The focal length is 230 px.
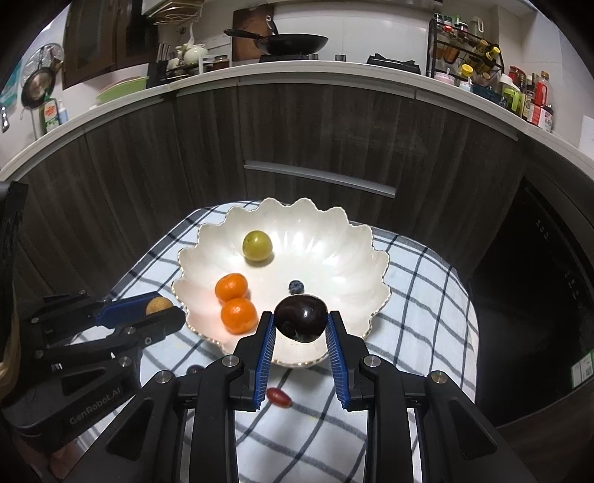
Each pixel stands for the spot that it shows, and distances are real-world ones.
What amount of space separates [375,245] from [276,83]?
60.2cm

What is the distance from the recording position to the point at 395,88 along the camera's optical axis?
471 millimetres

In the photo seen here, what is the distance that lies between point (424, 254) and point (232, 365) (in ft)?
1.324

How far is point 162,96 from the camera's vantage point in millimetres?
668

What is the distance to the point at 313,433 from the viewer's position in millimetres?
189

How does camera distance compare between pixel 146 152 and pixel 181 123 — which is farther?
pixel 181 123

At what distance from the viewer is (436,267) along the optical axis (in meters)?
0.359

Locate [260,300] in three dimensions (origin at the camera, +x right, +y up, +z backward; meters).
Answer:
(-0.055, -0.062, -0.311)

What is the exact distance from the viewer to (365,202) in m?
0.762

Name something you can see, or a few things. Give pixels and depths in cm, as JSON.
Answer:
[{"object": "dark plum", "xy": [302, 318], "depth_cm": 10.7}, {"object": "red cherry tomato", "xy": [278, 396], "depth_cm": 21.1}]

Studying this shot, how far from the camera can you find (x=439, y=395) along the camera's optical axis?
0.054 metres

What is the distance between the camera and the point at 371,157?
0.649 metres

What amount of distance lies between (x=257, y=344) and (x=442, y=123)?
71.0 centimetres

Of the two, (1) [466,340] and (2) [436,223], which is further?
(2) [436,223]

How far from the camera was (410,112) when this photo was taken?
1.646ft

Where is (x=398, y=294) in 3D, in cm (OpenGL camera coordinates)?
(15.0, -5.8, -32.4)

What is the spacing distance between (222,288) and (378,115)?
2.031ft

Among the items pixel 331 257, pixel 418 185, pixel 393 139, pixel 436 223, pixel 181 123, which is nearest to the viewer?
pixel 331 257
